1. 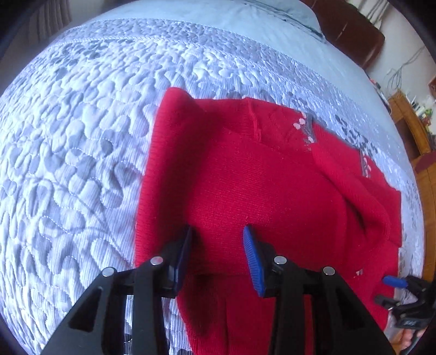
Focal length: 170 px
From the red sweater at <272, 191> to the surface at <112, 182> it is thirteen centimetres.
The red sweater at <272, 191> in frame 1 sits thirteen centimetres from the camera.
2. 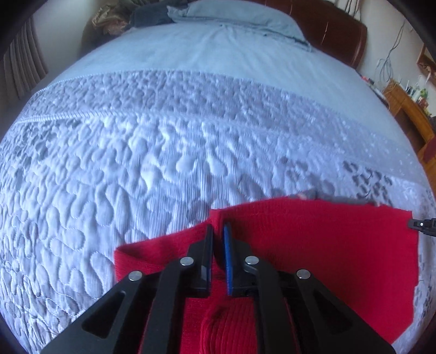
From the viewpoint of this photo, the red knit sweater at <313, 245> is fourteen centimetres away.
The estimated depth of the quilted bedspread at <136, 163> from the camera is fifteen centimetres.
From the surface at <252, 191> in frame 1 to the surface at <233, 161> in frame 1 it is three centimetres.
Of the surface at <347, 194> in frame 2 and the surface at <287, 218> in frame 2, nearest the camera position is the surface at <287, 218> in frame 2.
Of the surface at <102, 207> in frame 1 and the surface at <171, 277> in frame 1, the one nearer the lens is the surface at <171, 277> in frame 1.
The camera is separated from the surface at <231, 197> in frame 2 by sixteen centimetres.
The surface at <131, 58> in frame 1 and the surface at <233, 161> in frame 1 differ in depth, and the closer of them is the surface at <233, 161> in frame 1.
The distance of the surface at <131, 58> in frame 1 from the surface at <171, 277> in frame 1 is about twenty-six centimetres.
